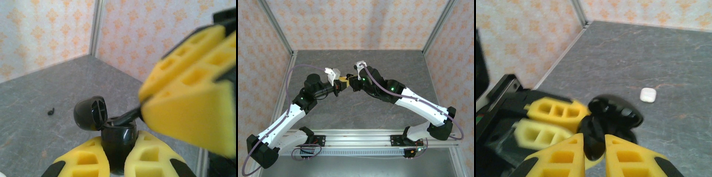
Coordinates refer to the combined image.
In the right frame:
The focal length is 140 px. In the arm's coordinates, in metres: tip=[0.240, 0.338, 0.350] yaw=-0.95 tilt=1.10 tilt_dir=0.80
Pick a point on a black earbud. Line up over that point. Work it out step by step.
Black earbud: at (593, 138)
Going straight down, the gripper lands at: (596, 141)
Gap right in the picture ≈ -0.001 m
Gap up in the picture ≈ 0.002 m
Picture right, in the arm's axes = (cos(yaw), sin(yaw)) = (cos(-0.95), sin(-0.95)) = (0.582, -0.813)
Picture up, in the arm's axes = (-sin(yaw), cos(yaw)) = (0.813, 0.582)
Move = gap right · picture right + gap up · picture up = -0.001 · (0.582, -0.813) + 0.002 · (0.813, 0.582) = (0.001, 0.002) m
Goal = tip + move = (0.240, 0.338) + (0.001, 0.002) = (0.241, 0.340) m
Distance to move = √(0.001² + 0.002²) = 0.002 m
Lined up to begin with (within 0.02 m)? 0.002 < 0.02, so yes
